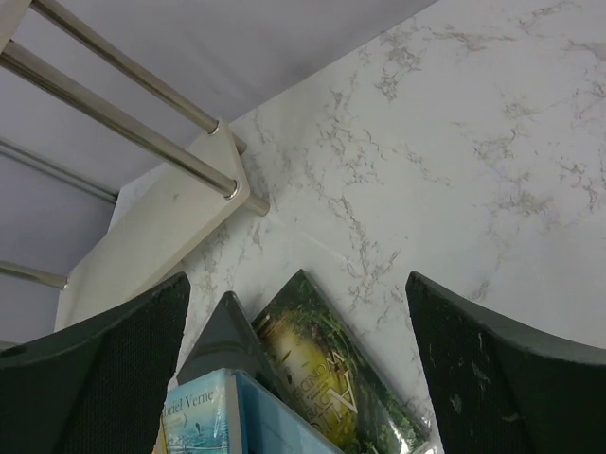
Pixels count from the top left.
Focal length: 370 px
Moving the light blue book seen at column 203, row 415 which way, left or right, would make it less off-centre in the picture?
Right
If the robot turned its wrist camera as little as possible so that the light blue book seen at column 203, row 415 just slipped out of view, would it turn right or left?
Right
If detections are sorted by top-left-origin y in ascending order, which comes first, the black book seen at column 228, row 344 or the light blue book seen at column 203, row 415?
The black book
